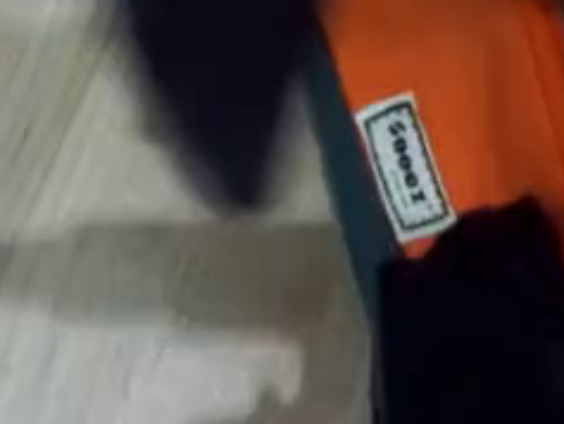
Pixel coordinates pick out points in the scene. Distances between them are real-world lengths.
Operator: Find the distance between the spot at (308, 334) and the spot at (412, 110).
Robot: About 0.089 meters apart.
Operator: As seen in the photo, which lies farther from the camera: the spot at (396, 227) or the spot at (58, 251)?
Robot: The spot at (58, 251) is further away.
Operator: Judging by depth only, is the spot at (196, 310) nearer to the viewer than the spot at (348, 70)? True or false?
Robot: false
